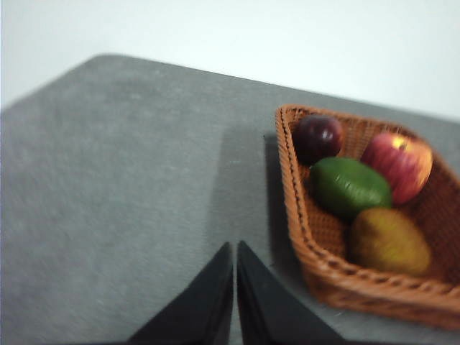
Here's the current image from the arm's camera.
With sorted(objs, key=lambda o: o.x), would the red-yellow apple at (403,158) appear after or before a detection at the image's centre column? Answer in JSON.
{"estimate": "after"}

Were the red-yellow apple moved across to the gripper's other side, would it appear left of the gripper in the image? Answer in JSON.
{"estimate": "yes"}

